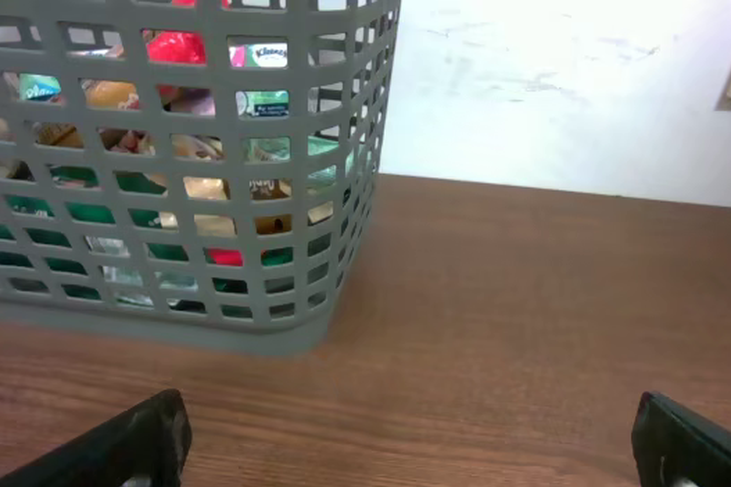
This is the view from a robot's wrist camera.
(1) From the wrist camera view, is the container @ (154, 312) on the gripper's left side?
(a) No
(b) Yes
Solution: (b) Yes
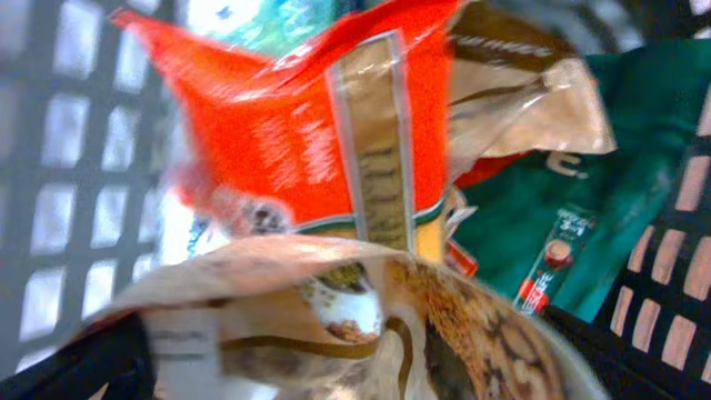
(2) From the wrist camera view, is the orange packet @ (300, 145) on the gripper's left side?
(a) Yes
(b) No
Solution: (a) Yes
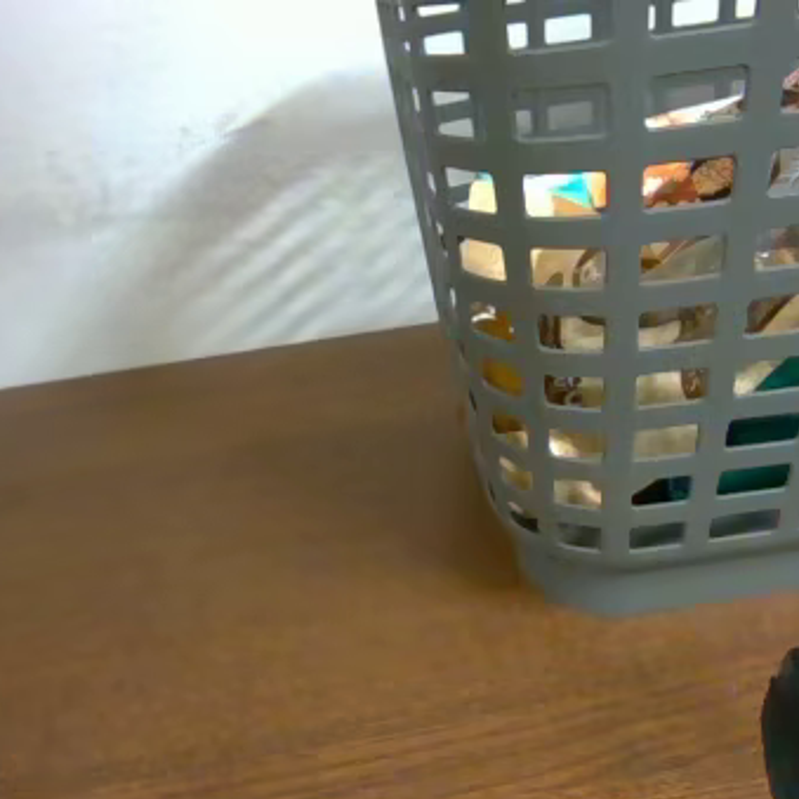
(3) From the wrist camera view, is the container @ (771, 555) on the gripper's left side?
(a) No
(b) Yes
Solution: (a) No
